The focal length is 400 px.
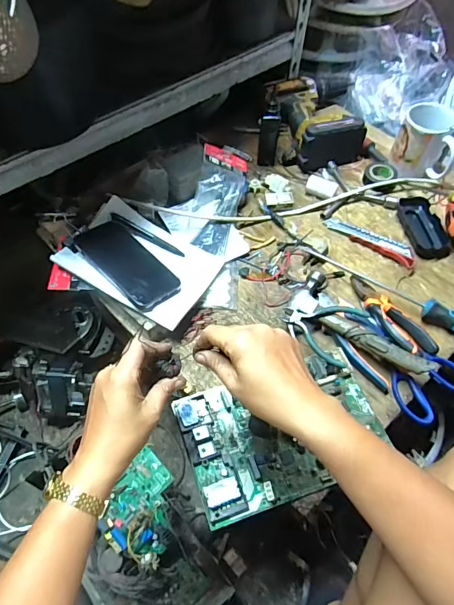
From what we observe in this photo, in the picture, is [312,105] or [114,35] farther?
[312,105]

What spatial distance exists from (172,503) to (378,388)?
409mm

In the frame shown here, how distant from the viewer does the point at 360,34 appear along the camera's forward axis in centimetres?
91.9

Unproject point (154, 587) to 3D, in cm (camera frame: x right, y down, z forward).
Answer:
(-11.6, 45.3, 60.1)

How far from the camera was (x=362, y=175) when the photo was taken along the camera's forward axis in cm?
76.0

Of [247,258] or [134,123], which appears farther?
[134,123]

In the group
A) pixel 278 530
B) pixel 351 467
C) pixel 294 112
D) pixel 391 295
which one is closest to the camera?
pixel 351 467

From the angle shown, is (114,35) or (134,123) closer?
(114,35)

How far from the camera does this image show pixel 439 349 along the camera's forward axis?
1.884ft

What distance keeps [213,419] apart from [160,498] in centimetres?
24.2

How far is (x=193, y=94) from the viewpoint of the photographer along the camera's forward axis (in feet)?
2.563

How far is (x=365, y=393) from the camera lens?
541mm

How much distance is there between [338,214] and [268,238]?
0.133m

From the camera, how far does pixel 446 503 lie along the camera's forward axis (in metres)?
0.299

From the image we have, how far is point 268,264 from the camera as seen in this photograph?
25.69 inches

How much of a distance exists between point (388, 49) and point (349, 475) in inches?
38.09

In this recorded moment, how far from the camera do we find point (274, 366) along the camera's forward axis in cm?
34.8

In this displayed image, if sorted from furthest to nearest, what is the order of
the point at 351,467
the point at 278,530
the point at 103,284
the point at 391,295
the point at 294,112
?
the point at 294,112 → the point at 278,530 → the point at 391,295 → the point at 103,284 → the point at 351,467

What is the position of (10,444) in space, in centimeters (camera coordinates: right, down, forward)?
(-43.7, 28.8, 76.8)

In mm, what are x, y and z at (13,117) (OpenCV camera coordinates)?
(-362, -310, 678)

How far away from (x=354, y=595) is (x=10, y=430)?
2.276 ft

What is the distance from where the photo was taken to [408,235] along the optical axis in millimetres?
680

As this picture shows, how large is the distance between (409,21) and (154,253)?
2.763 feet
